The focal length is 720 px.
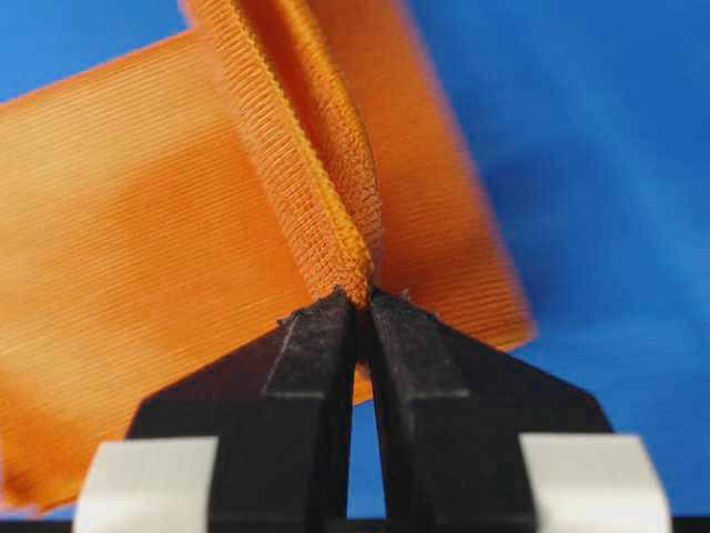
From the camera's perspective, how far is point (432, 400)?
0.318 ft

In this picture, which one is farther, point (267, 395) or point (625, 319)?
point (625, 319)

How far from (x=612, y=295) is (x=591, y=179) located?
1.63 inches

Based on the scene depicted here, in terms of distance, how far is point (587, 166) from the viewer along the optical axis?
9.92 inches

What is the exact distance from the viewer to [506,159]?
0.833 feet

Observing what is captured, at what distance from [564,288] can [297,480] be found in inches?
7.17

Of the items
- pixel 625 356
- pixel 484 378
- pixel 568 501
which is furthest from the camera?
pixel 625 356

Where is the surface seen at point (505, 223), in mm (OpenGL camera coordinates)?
(53, 18, -249)

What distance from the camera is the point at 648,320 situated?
0.240 m

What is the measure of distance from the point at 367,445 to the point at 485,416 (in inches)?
6.09

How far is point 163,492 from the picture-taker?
0.078 m

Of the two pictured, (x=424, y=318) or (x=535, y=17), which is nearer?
(x=424, y=318)

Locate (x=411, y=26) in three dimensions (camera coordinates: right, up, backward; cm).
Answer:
(2.2, 9.2, -26.5)

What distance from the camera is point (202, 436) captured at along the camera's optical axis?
85 mm

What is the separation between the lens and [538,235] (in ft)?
0.813

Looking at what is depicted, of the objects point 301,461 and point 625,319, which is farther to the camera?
point 625,319

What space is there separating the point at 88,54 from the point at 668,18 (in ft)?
0.699

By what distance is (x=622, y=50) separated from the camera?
0.851 ft

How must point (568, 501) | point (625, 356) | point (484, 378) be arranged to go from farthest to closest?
point (625, 356) > point (484, 378) > point (568, 501)

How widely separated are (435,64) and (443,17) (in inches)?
0.75

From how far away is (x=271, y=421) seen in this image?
9.0cm

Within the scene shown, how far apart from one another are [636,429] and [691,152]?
0.097 m

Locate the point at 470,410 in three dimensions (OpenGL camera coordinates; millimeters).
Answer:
(15, -17, -92)
